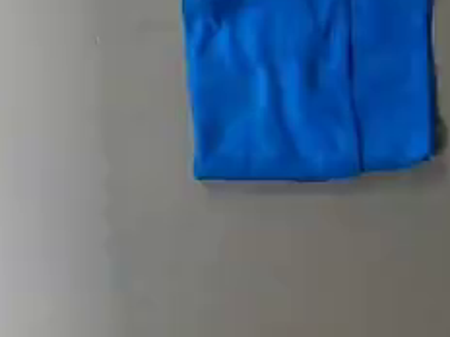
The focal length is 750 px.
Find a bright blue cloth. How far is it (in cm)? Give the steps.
Position in the image: (311, 59)
Edge pixels: (187, 51), (429, 33)
Span in the image = sqrt((429 - 187)^2 + (51 - 33)^2) = 243 px
True span: about 16.9 cm
Depth = focal length * true span / span in the image = 750 * 16.9 / 243 = 52.2 cm
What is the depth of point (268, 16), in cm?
52.8
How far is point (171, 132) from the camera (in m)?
0.558
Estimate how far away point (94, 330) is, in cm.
59.2
